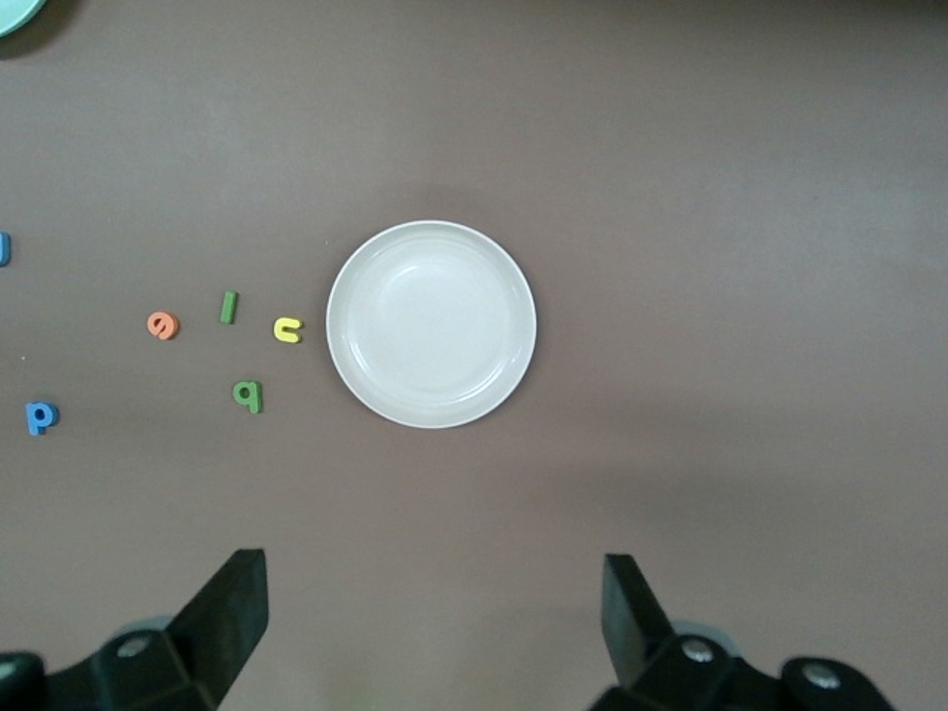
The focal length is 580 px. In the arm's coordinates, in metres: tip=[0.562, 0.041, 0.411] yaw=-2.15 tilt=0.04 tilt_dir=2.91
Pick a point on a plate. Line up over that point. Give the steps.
Plate: at (430, 314)
Spot straight below the gripper: (457, 355)
Offset right in the picture ≈ -0.025 m
Offset up in the picture ≈ 0.041 m
Picture right, in the arm's axes = (cos(yaw), sin(yaw)) = (cos(-2.15), sin(-2.15)) = (-0.547, -0.837)
Picture up, in the arm's axes = (-sin(yaw), cos(yaw)) = (0.837, -0.547)
Move = offset right × picture right + offset up × picture up = -0.025 × (-0.547, -0.837) + 0.041 × (0.837, -0.547) = (0.048, -0.002) m
New position = tip + move = (0.562, 0.041) + (0.048, -0.002) = (0.610, 0.039) m
Distance to move = √(0.048² + (-0.002)²) = 0.048 m
Already lined up (within 0.02 m)? 0.048 ≥ 0.02, so no
